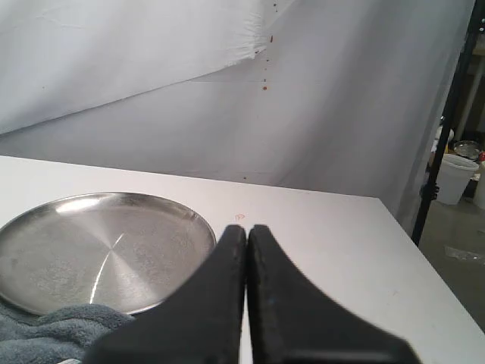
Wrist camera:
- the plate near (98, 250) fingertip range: 400 millimetres.
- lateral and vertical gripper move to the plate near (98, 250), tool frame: 176 millimetres left / 188 millimetres down.
